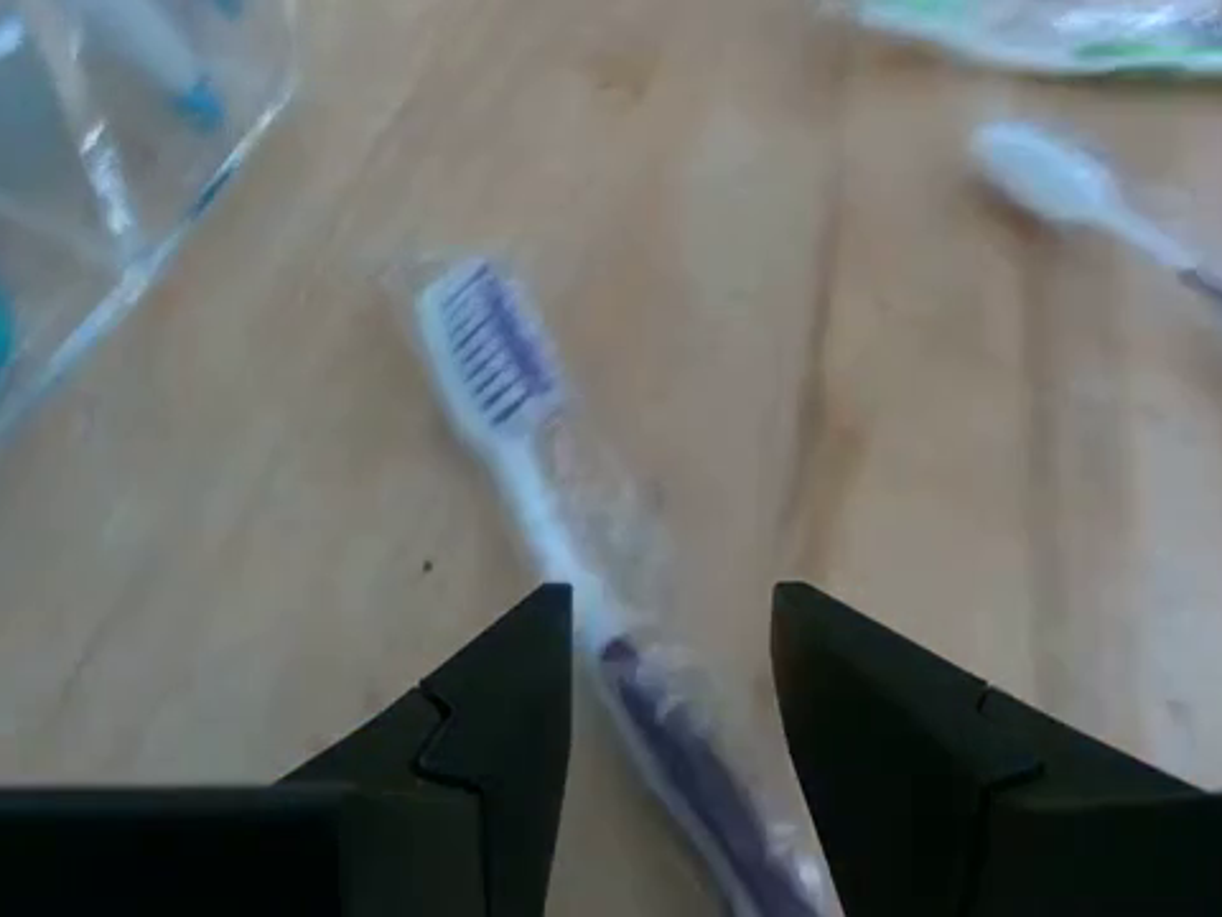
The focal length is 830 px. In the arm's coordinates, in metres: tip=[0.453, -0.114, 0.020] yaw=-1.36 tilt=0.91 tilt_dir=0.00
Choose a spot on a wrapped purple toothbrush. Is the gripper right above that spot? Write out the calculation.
Wrapped purple toothbrush: pixel (533, 485)
Spot straight below the gripper: (632, 648)
Offset right in the image ≈ -0.016 m
Offset up in the image ≈ 0.024 m
Image right, in the arm's axes = (cos(yaw), sin(yaw)) = (cos(-1.36), sin(-1.36)) = (0.209, -0.978)
Image up, in the arm's axes = (-sin(yaw), cos(yaw)) = (0.978, 0.209)
Move = offset right × image right + offset up × image up = -0.016 × (0.209, -0.978) + 0.024 × (0.978, 0.209) = (0.020, 0.021) m
New position = tip + move = (0.453, -0.114) + (0.020, 0.021) = (0.473, -0.093) m
Length of the move = √(0.020² + 0.021²) = 0.029 m
Lined up (within 0.02 m)? 0.029 ≥ 0.02, so no
